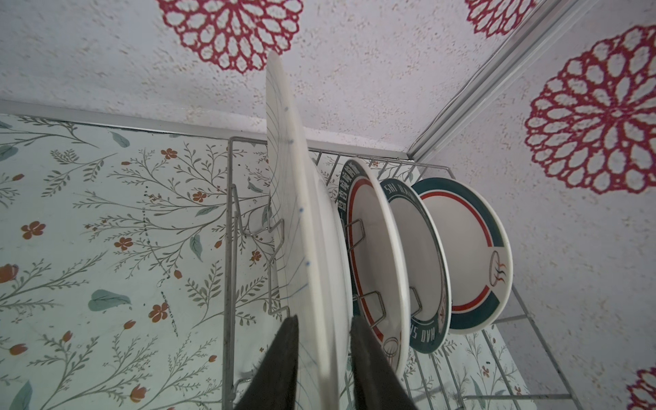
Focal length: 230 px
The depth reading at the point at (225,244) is thirty-one centimetres.
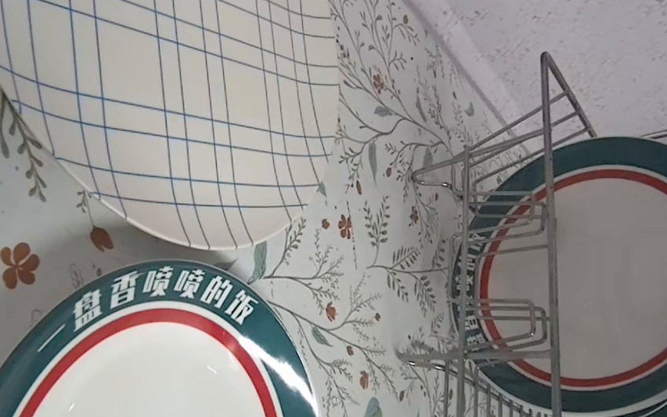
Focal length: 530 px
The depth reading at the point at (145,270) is twenty centimetres.
